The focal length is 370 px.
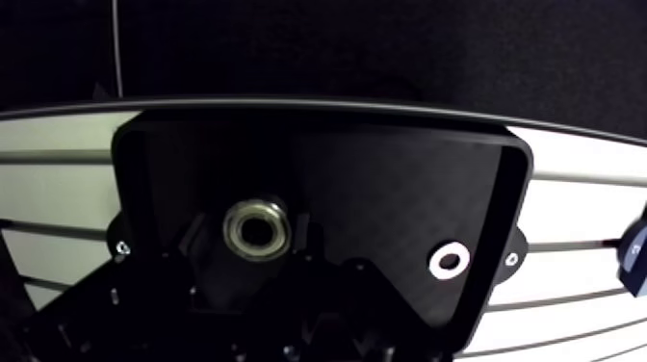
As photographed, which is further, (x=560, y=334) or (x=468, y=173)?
(x=560, y=334)

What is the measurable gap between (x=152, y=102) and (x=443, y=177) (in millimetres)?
148

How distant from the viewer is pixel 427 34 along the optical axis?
40.77 inches

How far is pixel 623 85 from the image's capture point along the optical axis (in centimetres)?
107.6

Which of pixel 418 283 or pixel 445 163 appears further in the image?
pixel 418 283

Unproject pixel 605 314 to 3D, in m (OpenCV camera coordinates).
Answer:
(0.251, 0.108, 0.239)

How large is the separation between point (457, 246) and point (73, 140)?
0.218m

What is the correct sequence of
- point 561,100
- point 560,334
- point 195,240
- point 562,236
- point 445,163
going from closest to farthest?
point 195,240 → point 445,163 → point 562,236 → point 560,334 → point 561,100

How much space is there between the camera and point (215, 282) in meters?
0.199

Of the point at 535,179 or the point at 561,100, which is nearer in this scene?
the point at 535,179

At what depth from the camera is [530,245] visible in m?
0.207

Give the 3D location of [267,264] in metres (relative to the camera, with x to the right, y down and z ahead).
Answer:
(-0.028, 0.039, 0.193)

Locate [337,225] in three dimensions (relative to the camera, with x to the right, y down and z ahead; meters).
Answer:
(0.009, 0.017, 0.185)

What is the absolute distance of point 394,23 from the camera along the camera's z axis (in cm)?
102.3

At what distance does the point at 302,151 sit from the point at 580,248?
20.2 cm

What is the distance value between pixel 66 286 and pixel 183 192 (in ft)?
0.458

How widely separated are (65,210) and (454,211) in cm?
22.4

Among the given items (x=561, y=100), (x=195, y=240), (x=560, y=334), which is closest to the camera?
(x=195, y=240)

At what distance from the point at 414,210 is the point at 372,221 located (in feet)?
0.073

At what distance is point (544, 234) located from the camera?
0.198 metres

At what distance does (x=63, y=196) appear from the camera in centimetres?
18.1

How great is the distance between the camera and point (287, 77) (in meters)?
1.099

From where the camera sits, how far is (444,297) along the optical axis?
0.208 m
